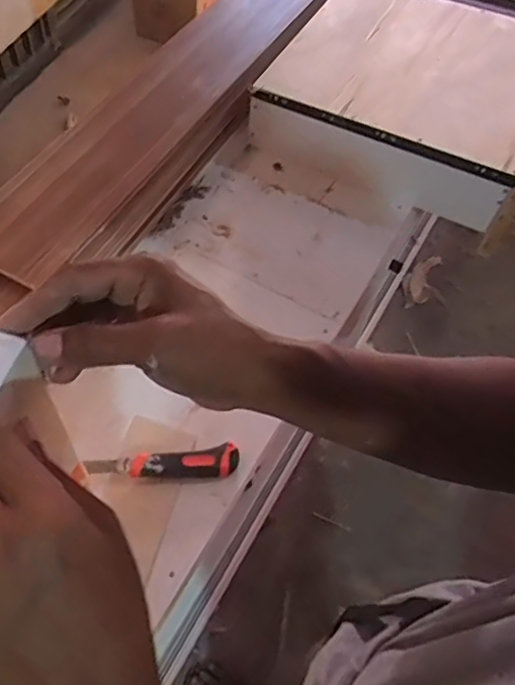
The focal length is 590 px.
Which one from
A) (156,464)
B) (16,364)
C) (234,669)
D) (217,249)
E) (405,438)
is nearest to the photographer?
(16,364)

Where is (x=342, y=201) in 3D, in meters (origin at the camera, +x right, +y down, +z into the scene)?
(0.157, -0.271, 1.120)

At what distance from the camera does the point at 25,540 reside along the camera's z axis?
23.6 centimetres

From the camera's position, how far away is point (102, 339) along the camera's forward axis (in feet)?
0.99

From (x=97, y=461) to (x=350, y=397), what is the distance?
18.38 inches

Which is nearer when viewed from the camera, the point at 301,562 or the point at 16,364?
the point at 16,364

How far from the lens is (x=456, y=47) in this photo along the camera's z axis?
3.602 ft

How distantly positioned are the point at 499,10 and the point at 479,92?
336 millimetres

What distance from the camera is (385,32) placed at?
3.714 feet

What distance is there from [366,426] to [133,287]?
0.16m

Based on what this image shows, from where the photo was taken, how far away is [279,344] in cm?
33.1

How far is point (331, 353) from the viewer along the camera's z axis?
34.8cm

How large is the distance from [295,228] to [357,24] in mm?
467

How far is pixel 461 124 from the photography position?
3.325 ft

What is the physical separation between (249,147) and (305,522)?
951mm

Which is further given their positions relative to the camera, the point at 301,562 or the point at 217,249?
the point at 301,562

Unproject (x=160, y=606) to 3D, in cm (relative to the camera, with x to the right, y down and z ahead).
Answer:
(-11.5, 30.2, 69.6)

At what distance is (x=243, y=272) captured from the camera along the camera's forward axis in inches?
37.60

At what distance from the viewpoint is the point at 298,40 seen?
1.09 metres

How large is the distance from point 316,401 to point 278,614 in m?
1.24

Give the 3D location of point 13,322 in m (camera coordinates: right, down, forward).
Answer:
(-0.135, -0.012, 0.313)

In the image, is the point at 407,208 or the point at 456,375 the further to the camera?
the point at 407,208

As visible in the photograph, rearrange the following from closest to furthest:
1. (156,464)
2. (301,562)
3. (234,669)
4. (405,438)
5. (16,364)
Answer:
(16,364) < (405,438) < (156,464) < (234,669) < (301,562)
